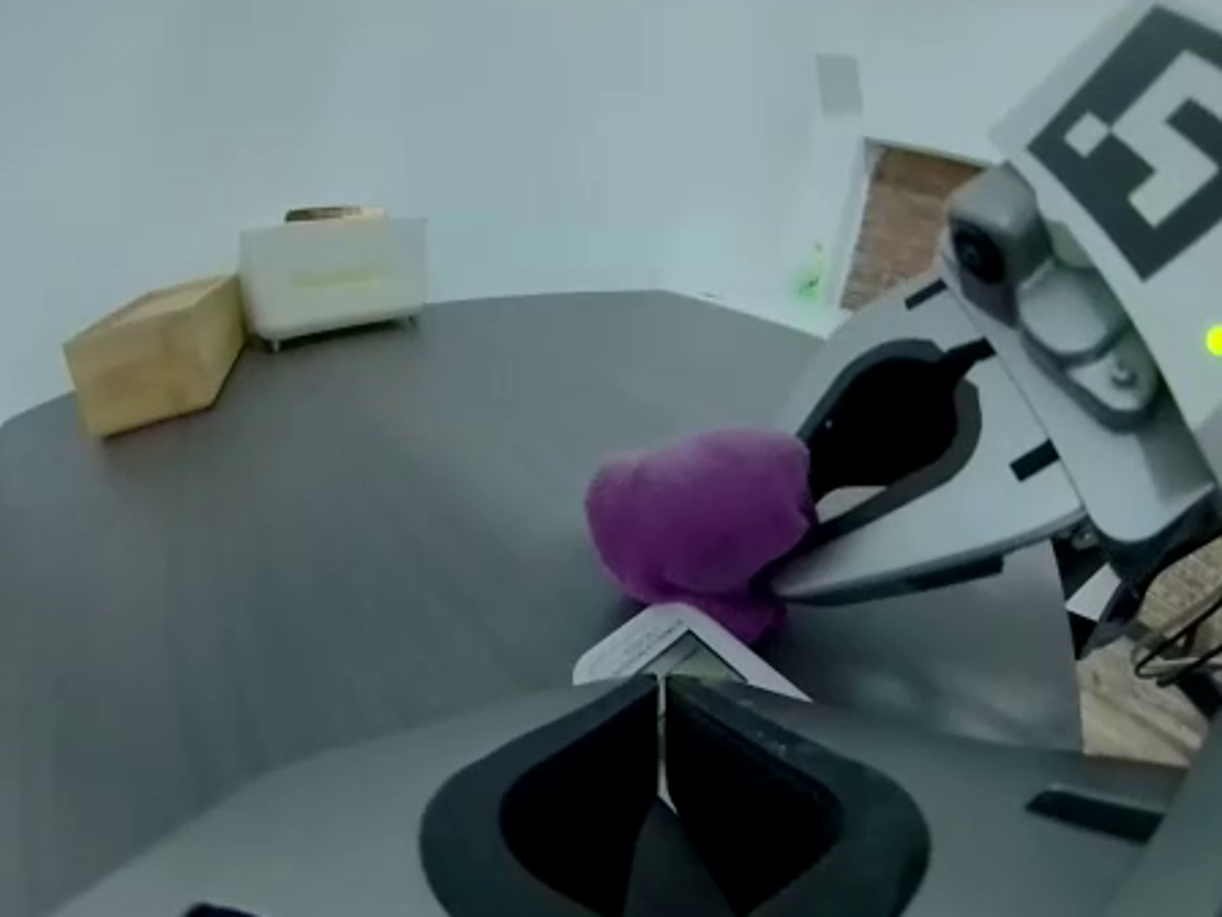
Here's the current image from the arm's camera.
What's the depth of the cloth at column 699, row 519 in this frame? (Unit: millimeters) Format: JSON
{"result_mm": 112}
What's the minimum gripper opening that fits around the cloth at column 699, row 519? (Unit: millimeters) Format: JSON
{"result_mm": 63}
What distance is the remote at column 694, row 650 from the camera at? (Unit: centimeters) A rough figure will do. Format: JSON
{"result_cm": 13}
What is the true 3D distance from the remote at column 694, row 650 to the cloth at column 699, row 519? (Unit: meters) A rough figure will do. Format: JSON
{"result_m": 0.05}
